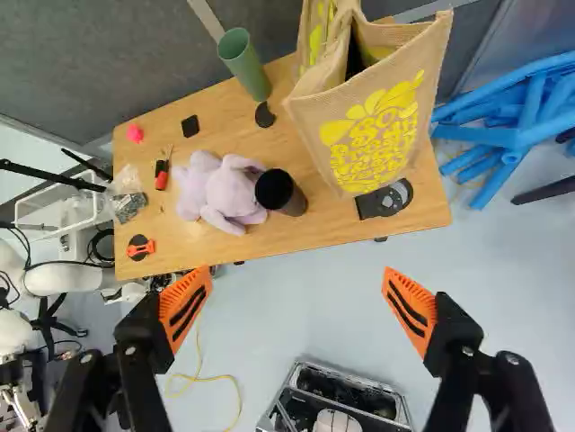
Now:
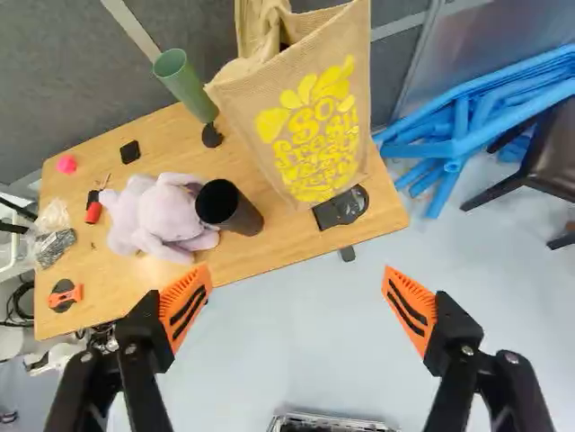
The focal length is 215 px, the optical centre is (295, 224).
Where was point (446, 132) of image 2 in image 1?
[513, 115]
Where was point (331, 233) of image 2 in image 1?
[369, 223]
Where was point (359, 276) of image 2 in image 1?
[388, 257]
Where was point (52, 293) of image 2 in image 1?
[129, 245]
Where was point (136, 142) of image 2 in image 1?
[195, 117]
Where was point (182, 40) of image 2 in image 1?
[243, 14]
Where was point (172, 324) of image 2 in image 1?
on the gripper
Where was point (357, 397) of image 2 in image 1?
[369, 361]
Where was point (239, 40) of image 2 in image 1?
[304, 24]
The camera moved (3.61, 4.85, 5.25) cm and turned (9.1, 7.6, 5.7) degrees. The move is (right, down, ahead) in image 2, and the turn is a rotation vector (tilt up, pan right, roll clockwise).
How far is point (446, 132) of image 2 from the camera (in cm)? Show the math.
In image 1: (513, 115)
Lens distortion: too large to triangulate
Estimated depth ≈ 108.0 cm
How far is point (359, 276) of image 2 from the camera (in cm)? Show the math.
In image 1: (388, 257)
Lens distortion: small
Corrected for the turn = (388, 257) rotated by (-9.1, -7.6, -5.7) degrees = (363, 283)
Shift in y = 283 - 276 = 7 px, too small to triangulate
Estimated depth ≈ 116.4 cm
